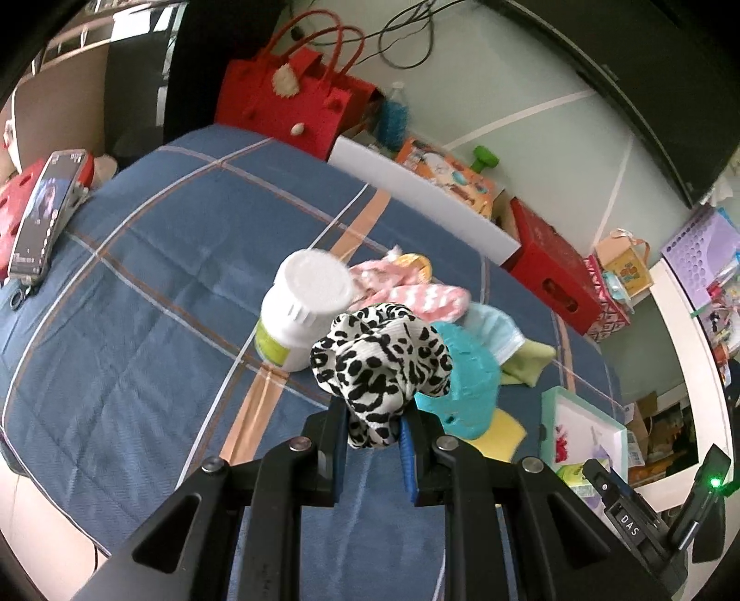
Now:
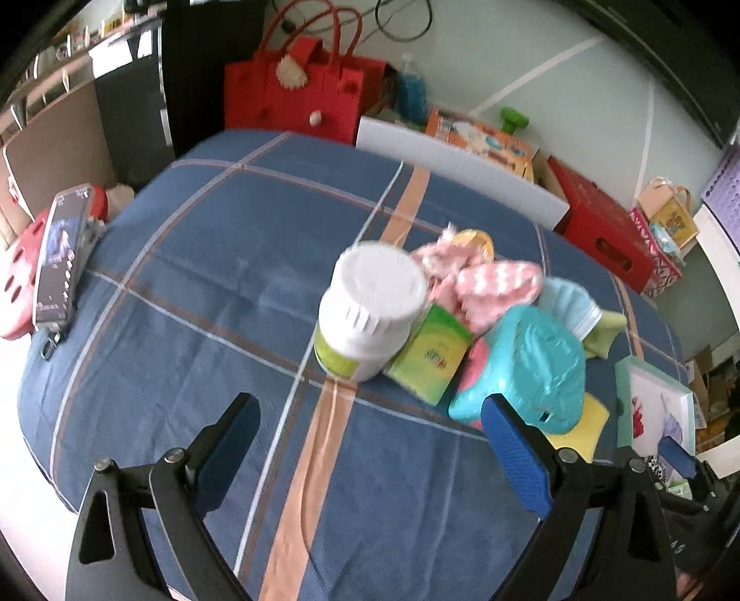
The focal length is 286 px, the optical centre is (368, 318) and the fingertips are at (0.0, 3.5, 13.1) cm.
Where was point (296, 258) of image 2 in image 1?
[253, 255]
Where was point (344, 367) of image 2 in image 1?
[278, 355]
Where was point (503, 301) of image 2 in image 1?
[428, 317]
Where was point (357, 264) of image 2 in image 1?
[301, 264]
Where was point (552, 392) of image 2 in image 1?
[460, 399]
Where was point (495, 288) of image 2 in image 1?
[422, 305]
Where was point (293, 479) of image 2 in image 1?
[222, 449]
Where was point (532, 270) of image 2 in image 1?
[458, 293]
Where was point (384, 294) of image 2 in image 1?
[317, 292]
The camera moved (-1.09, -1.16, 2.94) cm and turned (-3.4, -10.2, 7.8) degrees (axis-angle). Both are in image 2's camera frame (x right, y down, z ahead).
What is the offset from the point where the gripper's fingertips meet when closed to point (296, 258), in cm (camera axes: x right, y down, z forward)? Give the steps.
Match in image 1: (253, 255)
Lens distortion: small
Corrected for the turn = (253, 255) rotated by (3.4, 10.2, -7.8) degrees = (299, 253)
Disparity in y = 253 - 258 = -5 px, too small to triangulate
Depth: about 25.8 cm
Right of the camera: about -6.7 cm
Down from the camera: about -5.7 cm
Offset = (right, down, depth) - fingertips = (-6.7, -5.7, 25.8) - (0.0, 3.5, 13.1) = (-6.7, -9.2, 12.7) cm
If I closed now, would that point be between the fingertips? no
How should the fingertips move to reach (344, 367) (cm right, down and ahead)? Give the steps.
Match in image 1: (278, 355)
Lens distortion: small
Corrected for the turn = (278, 355) rotated by (3.4, 10.2, -7.8) degrees = (336, 345)
Disparity in y = 345 - 367 = -22 px
Pixels from centre = 345 - 318 = 27 px
Depth = (focal length * move down - pixels from centre * move ahead) / disparity = (286 * (-1.16) - 27 * 2.94) / (-22) = (-331.76 - 79.38) / (-22) = -411.14 / (-22) = 18.7 cm
Right of the camera = (x - centre x) * depth / focal length = (344 - 368) * 18.7 / 286 = -1.6 cm
Down from the camera = (y - centre y) * depth / focal length = (367 - 318) * 18.7 / 286 = 3.2 cm
Offset = (right, down, depth) - fingertips = (-1.6, 3.2, 18.7) - (0.0, 3.5, 13.1) = (-1.6, -0.3, 5.6) cm
If I closed now, would that point be between the fingertips? no
